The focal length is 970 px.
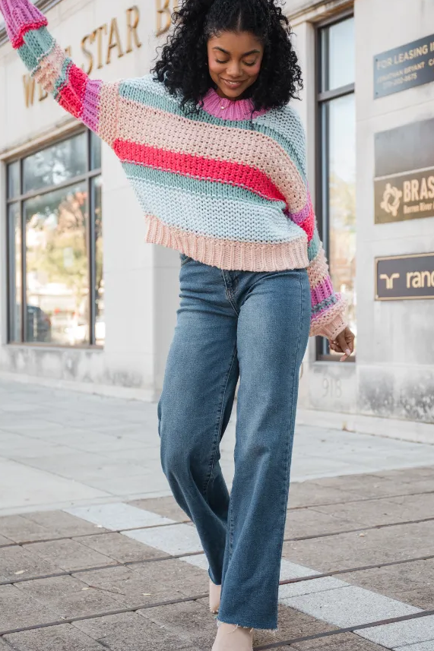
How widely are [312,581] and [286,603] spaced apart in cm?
28

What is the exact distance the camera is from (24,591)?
3.45 meters

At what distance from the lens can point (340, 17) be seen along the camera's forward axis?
857 centimetres

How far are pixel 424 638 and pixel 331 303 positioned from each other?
1.07 m

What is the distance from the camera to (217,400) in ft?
9.50

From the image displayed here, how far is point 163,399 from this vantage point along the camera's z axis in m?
2.95

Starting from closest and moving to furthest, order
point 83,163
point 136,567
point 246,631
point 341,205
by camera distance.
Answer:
point 246,631 → point 136,567 → point 341,205 → point 83,163

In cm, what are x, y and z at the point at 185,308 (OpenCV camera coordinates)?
(-9, -5, 294)

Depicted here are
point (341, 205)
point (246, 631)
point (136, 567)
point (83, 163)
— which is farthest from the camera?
point (83, 163)

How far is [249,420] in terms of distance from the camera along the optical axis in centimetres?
281

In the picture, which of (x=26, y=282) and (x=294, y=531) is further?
(x=26, y=282)

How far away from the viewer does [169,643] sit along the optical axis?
289cm

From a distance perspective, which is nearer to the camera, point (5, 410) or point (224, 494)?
point (224, 494)

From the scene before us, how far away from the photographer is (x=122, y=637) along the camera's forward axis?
9.68 feet

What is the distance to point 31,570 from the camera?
12.3 ft

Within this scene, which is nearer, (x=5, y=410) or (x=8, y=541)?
(x=8, y=541)

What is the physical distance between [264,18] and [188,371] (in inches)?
41.5

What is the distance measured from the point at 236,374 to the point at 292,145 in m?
0.71

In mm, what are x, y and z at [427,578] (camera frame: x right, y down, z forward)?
(773, 929, 3579)

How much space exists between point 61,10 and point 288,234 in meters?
11.2

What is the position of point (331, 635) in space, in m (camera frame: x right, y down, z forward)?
(0.35, 0.94, 2.96)

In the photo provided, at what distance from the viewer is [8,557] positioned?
394 cm

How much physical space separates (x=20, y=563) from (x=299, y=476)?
2.41m
